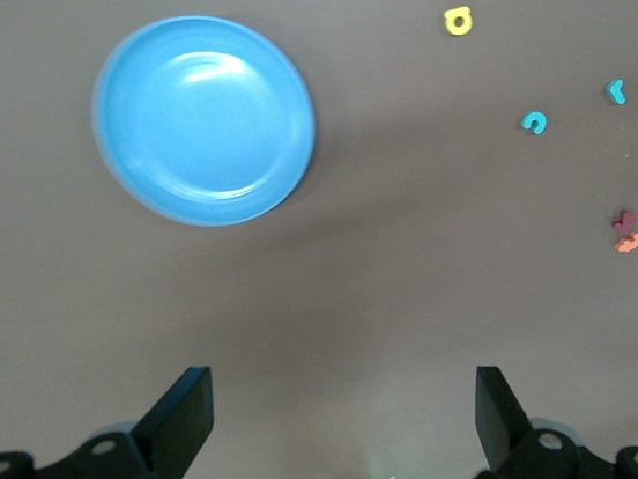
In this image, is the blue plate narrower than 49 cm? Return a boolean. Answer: true
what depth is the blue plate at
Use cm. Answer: roughly 43.7 cm
